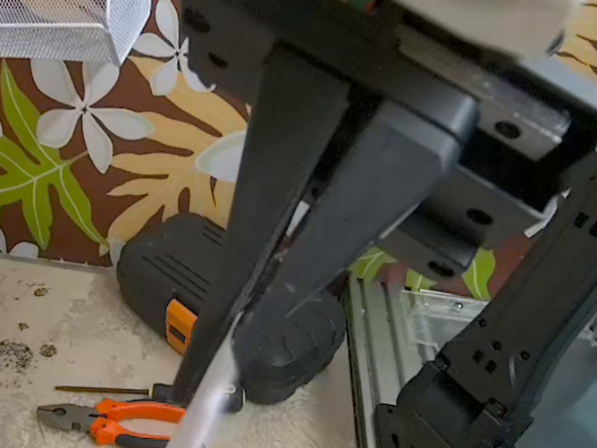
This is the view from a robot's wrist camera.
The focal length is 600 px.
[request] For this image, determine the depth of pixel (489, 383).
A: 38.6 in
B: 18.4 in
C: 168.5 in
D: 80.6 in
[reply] B
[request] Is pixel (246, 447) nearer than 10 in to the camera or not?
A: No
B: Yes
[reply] A
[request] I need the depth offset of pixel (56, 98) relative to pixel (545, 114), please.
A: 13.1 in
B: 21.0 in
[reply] B
